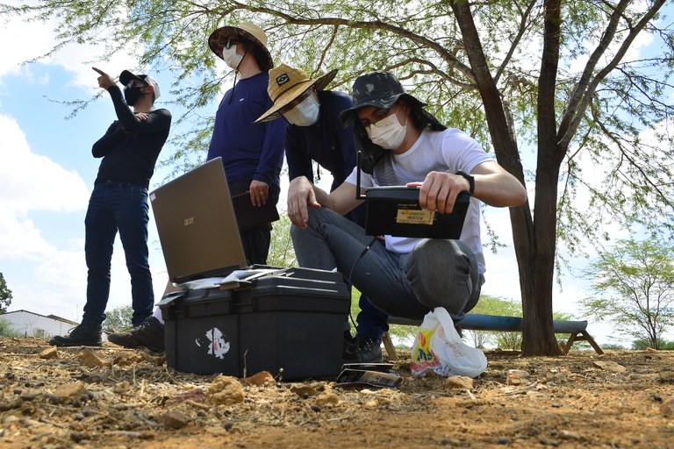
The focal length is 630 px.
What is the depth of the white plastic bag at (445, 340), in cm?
265.2
